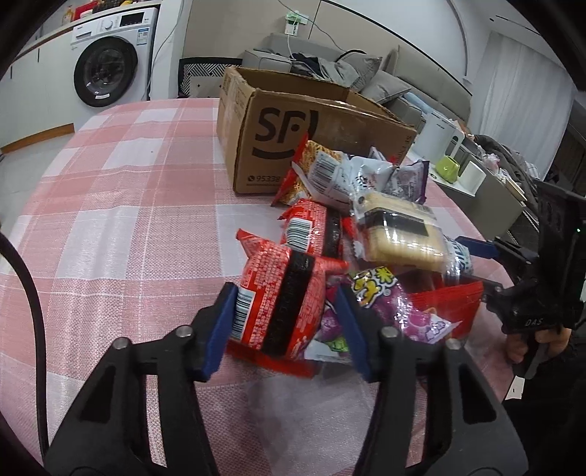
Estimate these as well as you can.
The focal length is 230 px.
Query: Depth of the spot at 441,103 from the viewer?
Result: The depth is 270.4 cm.
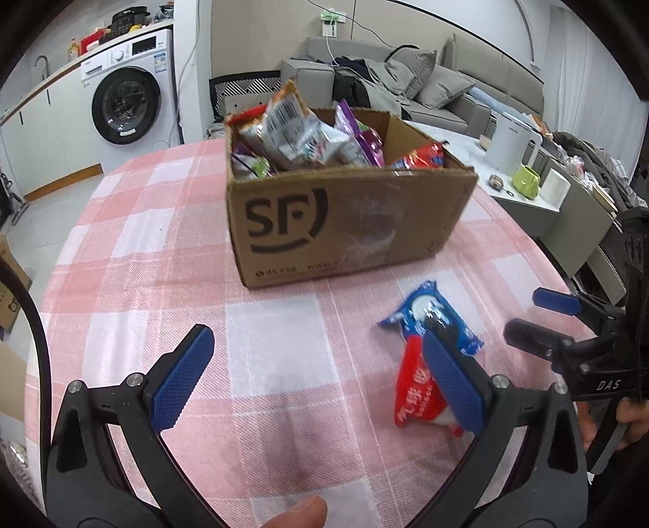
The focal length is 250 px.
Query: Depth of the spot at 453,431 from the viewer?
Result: The depth is 15.6 cm.
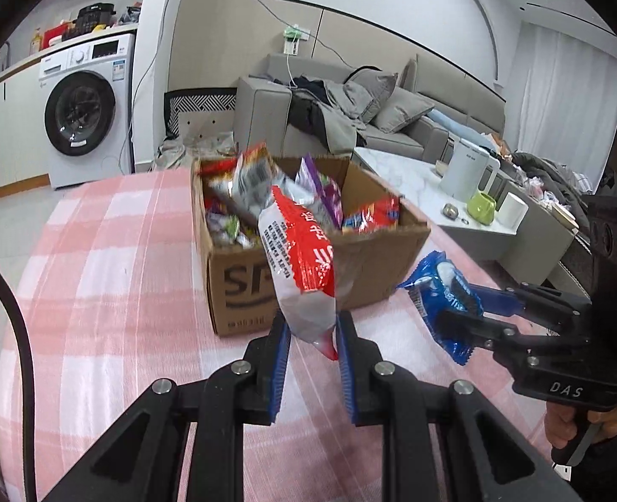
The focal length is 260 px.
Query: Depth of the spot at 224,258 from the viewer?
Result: The depth is 19.9 cm.
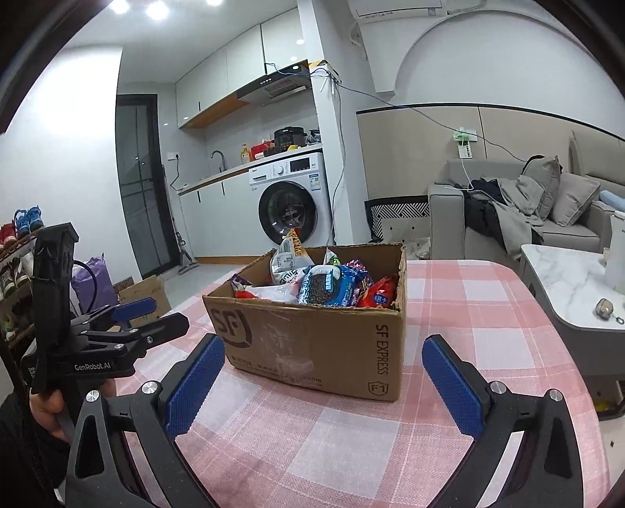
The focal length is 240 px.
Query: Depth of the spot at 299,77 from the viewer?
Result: The depth is 205.1 cm.
